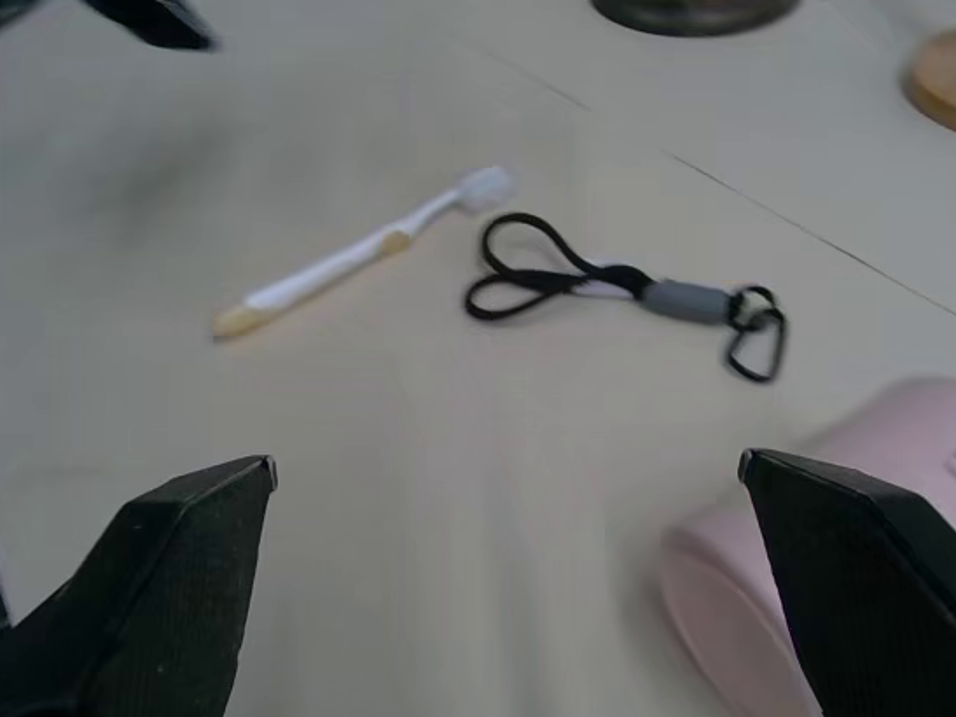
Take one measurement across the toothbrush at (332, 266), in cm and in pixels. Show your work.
Actual size: about 17.8 cm
Edge pixels: (213, 327), (509, 177)
Size in pixels = sqrt((509 - 213)^2 + (327 - 177)^2) = 332 px
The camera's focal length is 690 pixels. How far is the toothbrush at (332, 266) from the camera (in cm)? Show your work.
Distance from the camera = focal length * actual size / size in pixels = 690 * 17.8 / 332 = 37.0 cm
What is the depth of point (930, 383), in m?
0.216
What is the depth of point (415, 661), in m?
0.233
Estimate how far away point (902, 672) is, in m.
0.067
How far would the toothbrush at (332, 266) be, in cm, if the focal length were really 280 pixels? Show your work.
Distance from the camera = focal length * actual size / size in pixels = 280 * 17.8 / 332 = 15.0 cm
